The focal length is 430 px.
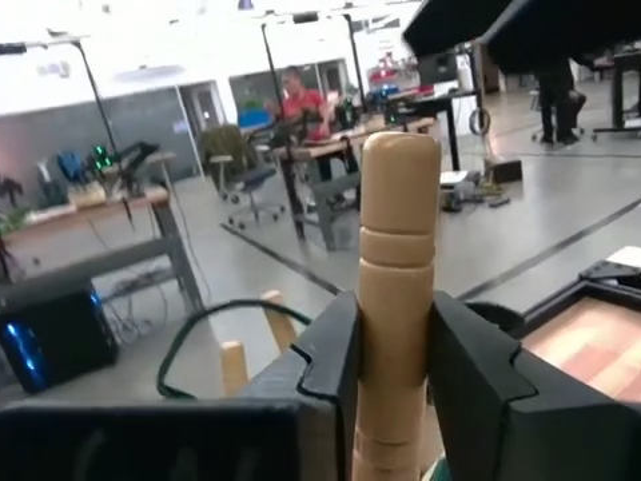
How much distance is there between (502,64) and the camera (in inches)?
3.77

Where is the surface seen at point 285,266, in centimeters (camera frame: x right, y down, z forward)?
(-27.1, 20.3, 341.3)

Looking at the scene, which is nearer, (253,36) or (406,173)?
(406,173)

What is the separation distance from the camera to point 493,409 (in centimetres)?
6.4

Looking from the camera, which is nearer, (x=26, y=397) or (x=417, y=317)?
(x=417, y=317)

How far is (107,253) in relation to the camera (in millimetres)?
2700

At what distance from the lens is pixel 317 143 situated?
11.176ft

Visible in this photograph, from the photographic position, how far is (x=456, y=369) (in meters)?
0.079

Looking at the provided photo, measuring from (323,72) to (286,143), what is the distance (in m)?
1.389

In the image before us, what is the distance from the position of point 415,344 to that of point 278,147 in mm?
3790

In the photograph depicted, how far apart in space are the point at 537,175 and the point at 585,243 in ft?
6.107

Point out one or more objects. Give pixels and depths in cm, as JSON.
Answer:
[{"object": "rake", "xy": [397, 267], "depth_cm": 8.7}]

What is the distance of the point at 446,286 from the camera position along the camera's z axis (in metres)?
2.501

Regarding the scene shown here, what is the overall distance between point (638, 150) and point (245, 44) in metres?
4.293

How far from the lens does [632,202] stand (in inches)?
120.10

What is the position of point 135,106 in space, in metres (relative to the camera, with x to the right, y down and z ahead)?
(-1.796, -1.309, 4.336)

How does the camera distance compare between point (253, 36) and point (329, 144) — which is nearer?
point (329, 144)

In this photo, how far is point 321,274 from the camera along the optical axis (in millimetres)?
3107
